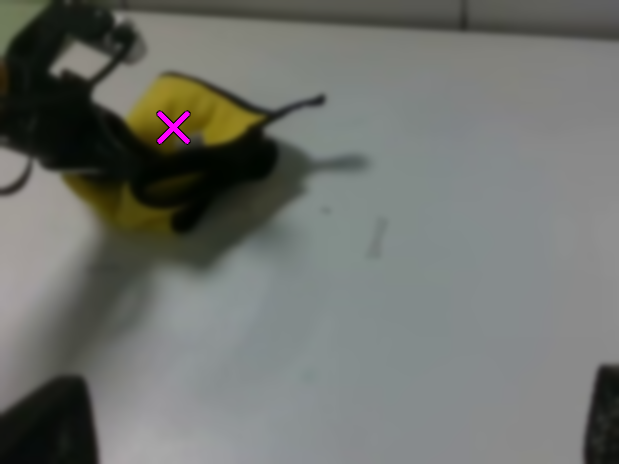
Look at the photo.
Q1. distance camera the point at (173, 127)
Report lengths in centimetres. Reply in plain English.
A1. The point at (173, 127) appears at a camera distance of 49.1 centimeters.

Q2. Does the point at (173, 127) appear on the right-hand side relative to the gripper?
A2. no

